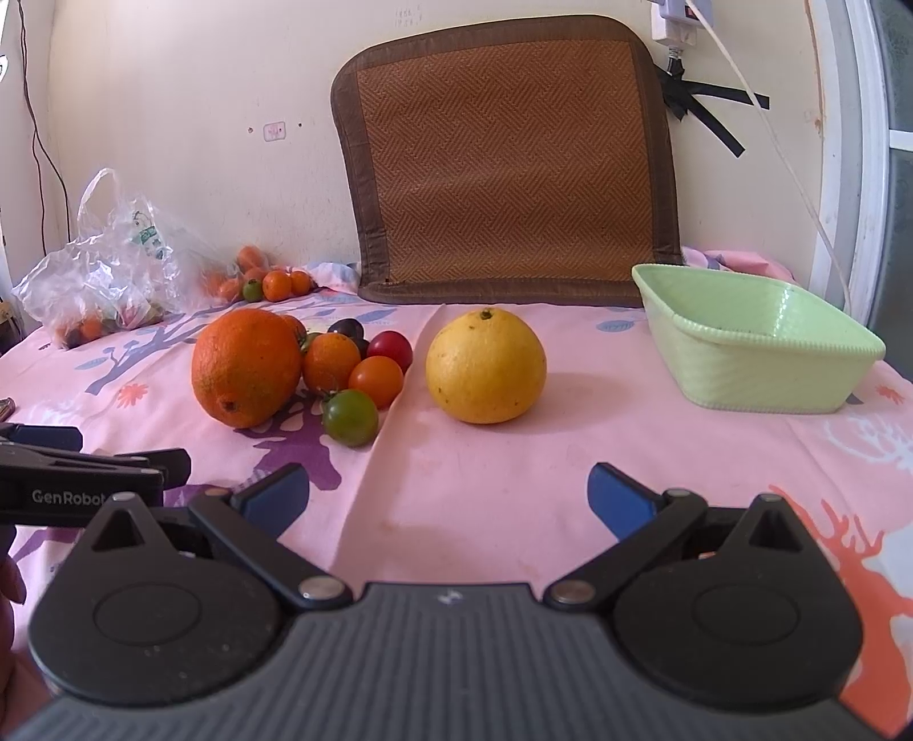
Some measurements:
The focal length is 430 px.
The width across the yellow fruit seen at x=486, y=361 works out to six centimetres.
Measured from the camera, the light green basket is eighteen centimetres away.
